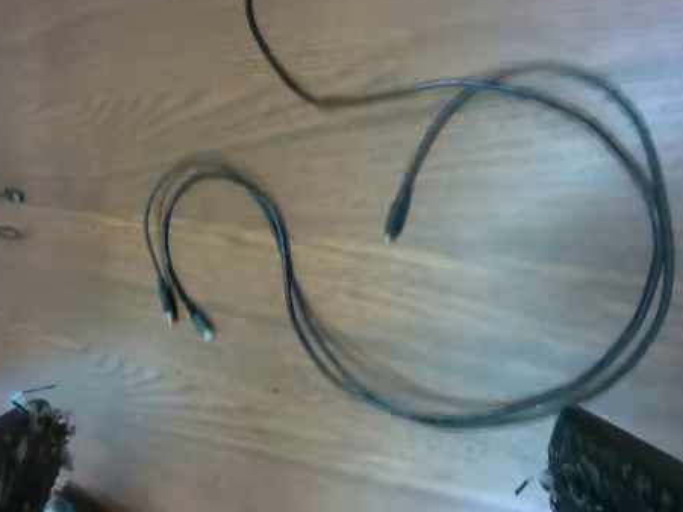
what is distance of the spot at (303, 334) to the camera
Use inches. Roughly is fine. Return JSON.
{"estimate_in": 16}
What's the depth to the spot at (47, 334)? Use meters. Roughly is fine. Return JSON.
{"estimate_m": 0.61}
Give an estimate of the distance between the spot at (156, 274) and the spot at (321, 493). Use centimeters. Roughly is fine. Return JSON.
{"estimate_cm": 26}
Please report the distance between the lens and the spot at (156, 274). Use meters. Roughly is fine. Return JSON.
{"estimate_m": 0.49}
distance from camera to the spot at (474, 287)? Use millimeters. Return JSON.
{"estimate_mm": 333}
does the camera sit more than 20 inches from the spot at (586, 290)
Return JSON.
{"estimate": false}
